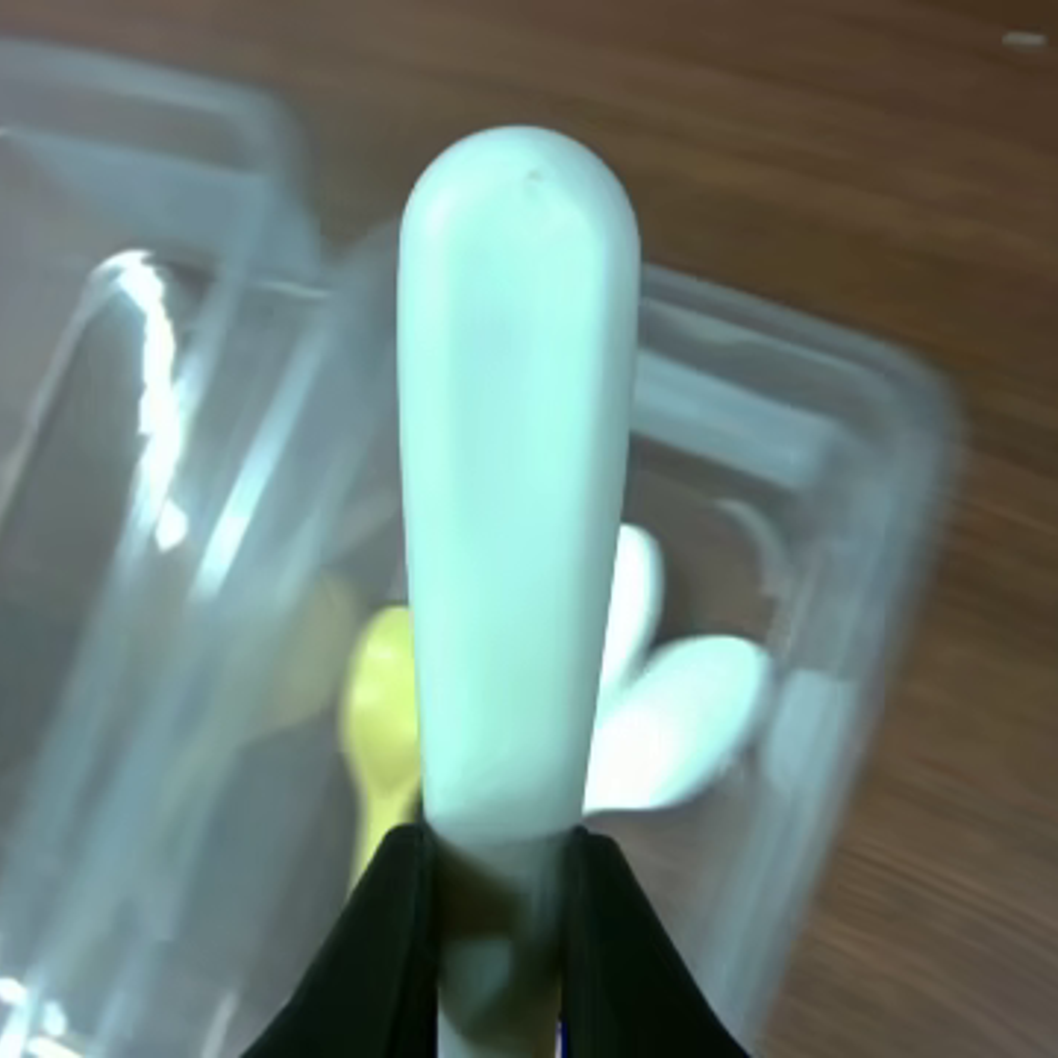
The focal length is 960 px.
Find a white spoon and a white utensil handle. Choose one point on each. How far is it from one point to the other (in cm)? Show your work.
White spoon: at (674, 724), depth: about 26.0 cm
White utensil handle: at (524, 468), depth: about 8.2 cm
Difference in the image plane: about 7.5 cm
Depth difference = 26.0 - 8.2 = 17.8 cm
Total distance = sqrt(difference in the image plane^2 + depth difference^2) = sqrt(7.5^2 + 17.8^2) = 19.3 cm
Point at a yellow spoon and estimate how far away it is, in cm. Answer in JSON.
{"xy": [380, 686], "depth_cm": 27.7}
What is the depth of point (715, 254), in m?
0.299
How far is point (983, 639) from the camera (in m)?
0.264
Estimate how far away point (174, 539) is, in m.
0.314
